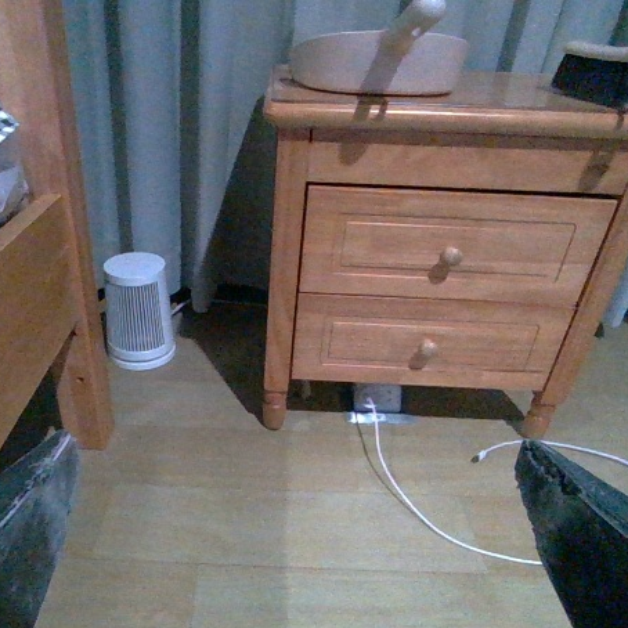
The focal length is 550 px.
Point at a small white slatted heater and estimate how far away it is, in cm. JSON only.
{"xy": [141, 345], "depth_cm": 98.5}
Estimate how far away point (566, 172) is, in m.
0.657
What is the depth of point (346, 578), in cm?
67.8
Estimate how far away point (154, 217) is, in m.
1.081
